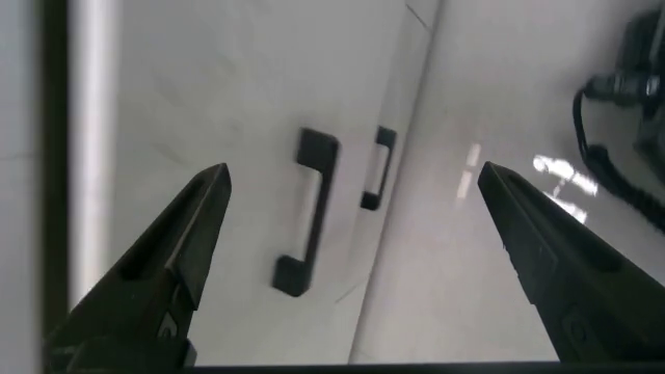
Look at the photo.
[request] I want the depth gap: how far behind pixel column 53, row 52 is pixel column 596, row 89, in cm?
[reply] 19.7 cm
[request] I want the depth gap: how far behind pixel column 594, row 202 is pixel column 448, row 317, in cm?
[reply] 11.9 cm
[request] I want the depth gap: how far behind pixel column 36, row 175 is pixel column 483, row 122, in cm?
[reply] 40.4 cm
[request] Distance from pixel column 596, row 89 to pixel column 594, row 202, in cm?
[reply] 22.2 cm
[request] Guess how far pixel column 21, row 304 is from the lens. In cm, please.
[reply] 14.0 cm
